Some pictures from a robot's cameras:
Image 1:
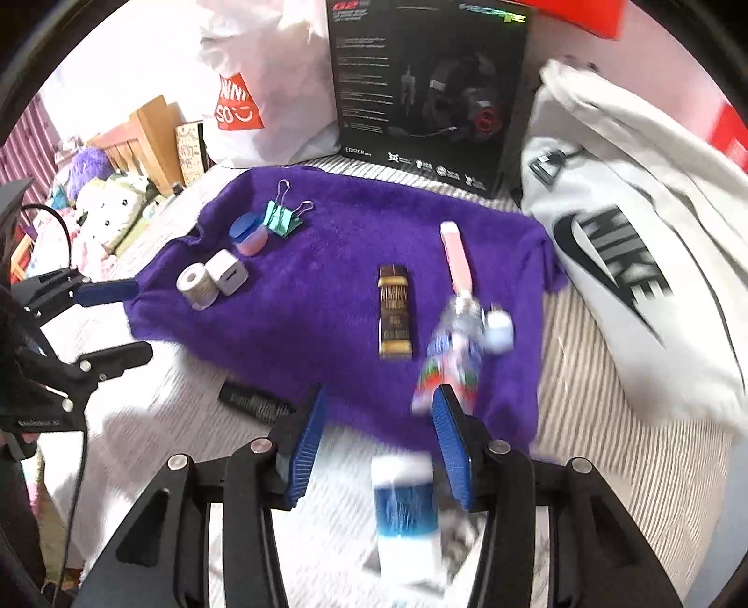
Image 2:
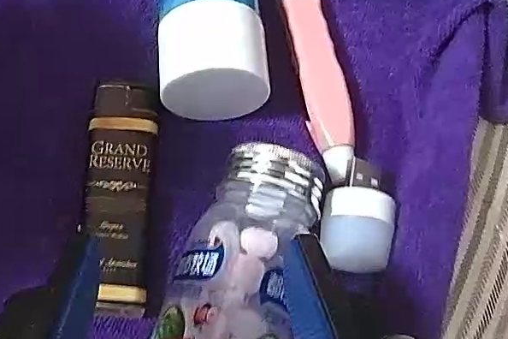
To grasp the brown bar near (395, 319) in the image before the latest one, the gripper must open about 2.4 cm.
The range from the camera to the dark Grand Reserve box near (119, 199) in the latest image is 16.2 cm.
